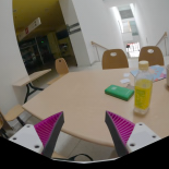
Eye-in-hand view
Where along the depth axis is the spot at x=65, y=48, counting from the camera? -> 7.44 meters
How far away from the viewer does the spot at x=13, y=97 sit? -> 1.33 meters
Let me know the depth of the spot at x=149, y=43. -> 4.67 meters
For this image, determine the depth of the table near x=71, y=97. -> 0.51 meters
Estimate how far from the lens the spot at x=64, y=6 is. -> 2.79 meters
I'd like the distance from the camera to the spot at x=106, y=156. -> 0.72 meters
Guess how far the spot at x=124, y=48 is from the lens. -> 6.39 meters
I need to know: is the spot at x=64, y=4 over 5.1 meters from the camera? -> No
